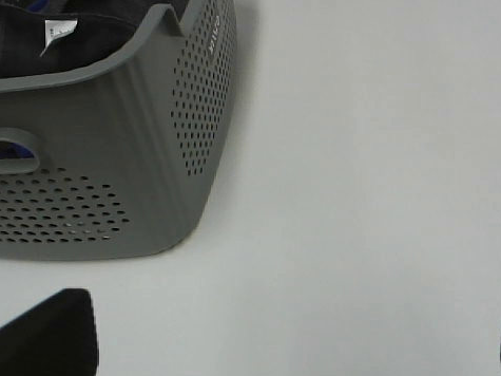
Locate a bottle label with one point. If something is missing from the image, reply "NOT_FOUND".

NOT_FOUND

Figure out whether the small white label located at (x=59, y=30) lies left or right of the hand. If something is missing from the image, reply "NOT_FOUND".

left

